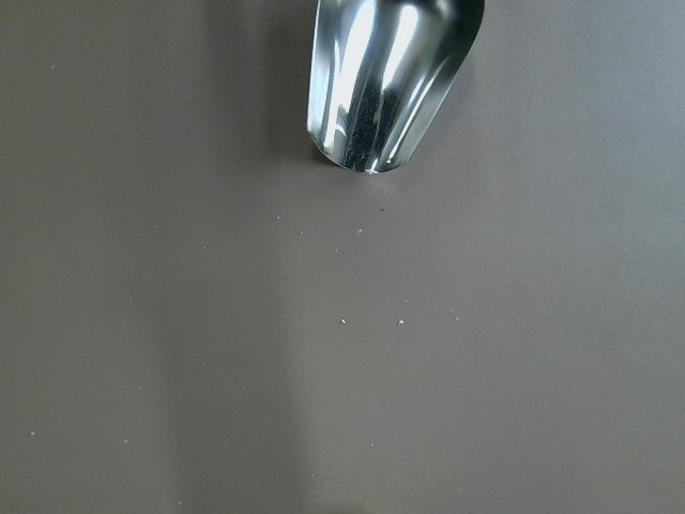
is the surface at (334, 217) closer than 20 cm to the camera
No
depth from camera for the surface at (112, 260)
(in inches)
Around 13 in
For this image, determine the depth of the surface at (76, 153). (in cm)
Around 33 cm
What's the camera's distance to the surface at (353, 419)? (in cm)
Around 34 cm
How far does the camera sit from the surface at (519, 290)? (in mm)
Around 333 mm
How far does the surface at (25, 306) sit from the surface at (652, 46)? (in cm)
Around 46 cm
